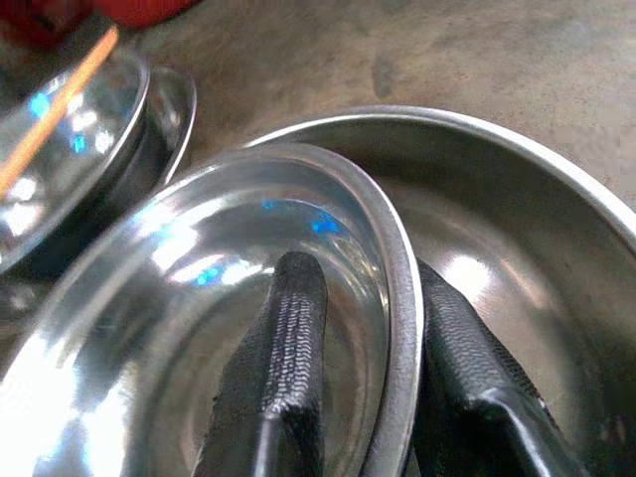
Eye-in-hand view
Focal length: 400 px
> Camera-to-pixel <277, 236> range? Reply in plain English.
It's roughly 143 millimeters from the lens.
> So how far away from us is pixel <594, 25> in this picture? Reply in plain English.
About 154 millimeters.
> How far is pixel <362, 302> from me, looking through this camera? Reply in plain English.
It's about 112 millimeters away.
